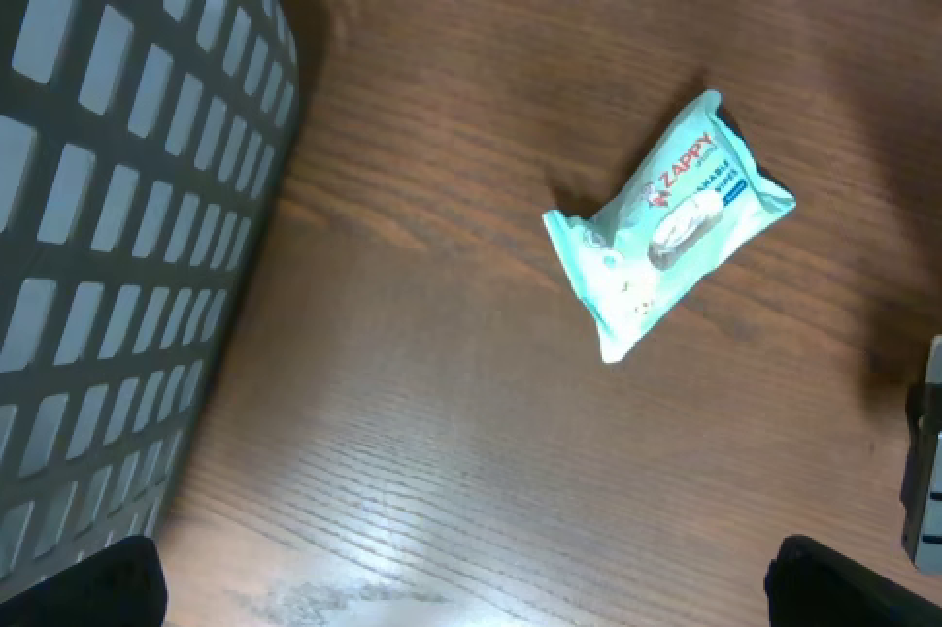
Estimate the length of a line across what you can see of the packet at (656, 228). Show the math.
Physical size ~ 10.4 cm
Edges: (575, 291), (752, 157)
Apparent size = sqrt((752 - 575)**2 + (291 - 157)**2) = 222 px
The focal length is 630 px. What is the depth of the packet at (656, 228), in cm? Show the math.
Depth = focal length * physical size / apparent size = 630 * 10.4 / 222 = 29.5 cm
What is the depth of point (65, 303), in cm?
18.7
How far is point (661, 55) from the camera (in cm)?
33.4
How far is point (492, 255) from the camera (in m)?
0.34
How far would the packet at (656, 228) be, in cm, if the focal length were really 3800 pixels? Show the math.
Depth = focal length * physical size / apparent size = 3800 * 10.4 / 222 = 178.0 cm
